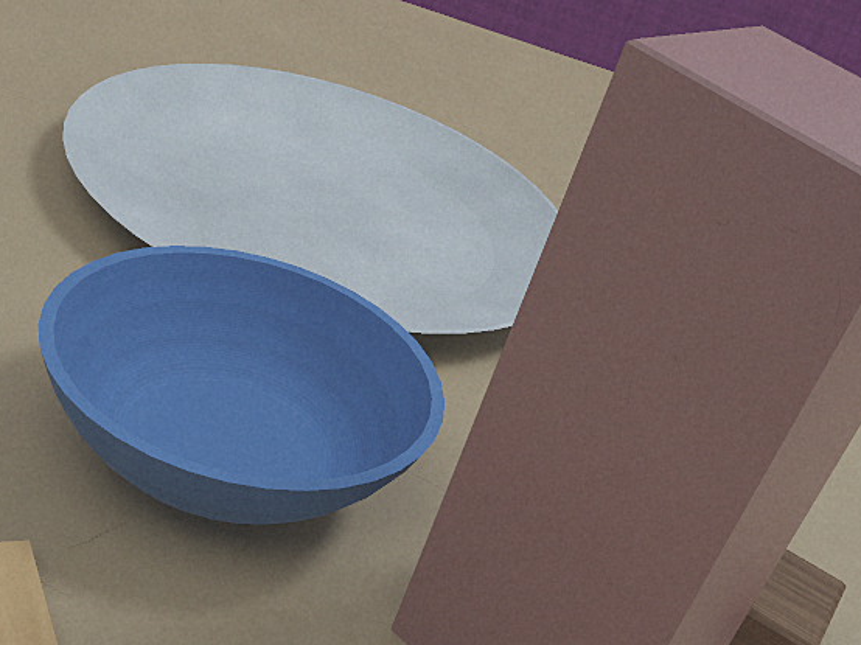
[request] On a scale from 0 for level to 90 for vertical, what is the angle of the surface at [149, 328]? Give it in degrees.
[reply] 54
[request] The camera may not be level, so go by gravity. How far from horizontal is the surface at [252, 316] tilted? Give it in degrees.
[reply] 56
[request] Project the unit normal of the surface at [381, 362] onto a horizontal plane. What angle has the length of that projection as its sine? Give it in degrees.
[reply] 62
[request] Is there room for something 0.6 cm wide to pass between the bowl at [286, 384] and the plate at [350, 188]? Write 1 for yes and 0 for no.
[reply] 1
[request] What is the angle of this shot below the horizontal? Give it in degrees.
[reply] 29
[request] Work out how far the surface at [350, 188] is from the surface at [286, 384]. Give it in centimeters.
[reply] 12.3
